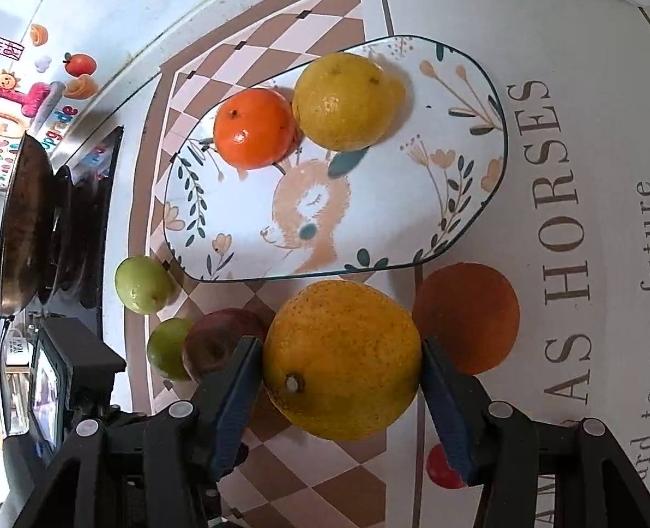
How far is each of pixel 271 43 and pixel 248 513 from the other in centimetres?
44.4

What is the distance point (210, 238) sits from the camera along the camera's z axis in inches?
10.54

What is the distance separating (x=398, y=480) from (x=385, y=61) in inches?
10.92

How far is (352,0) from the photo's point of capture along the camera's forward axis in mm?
239

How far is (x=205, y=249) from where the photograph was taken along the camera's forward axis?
265 millimetres

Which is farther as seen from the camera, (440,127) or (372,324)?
(440,127)

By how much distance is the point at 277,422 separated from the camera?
0.23 m

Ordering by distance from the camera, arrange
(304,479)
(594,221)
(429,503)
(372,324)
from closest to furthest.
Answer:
1. (372,324)
2. (594,221)
3. (429,503)
4. (304,479)

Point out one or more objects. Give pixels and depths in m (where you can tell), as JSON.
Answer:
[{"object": "plate", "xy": [472, 191], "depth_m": 0.161}, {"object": "stove", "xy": [85, 225], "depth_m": 0.426}, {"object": "counter", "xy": [614, 115]}]

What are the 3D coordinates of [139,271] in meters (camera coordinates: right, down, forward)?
(-0.165, 0.007, 0.267)

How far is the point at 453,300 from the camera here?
0.14 metres

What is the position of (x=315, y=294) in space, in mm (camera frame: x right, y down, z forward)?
(-3, 10, 111)

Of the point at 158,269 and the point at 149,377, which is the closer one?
the point at 158,269

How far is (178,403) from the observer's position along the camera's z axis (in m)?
0.08

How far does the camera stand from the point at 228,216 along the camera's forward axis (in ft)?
0.86

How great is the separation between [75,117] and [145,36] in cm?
27.7

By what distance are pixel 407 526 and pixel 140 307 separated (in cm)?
27.8

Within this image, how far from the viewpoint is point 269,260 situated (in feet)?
0.74
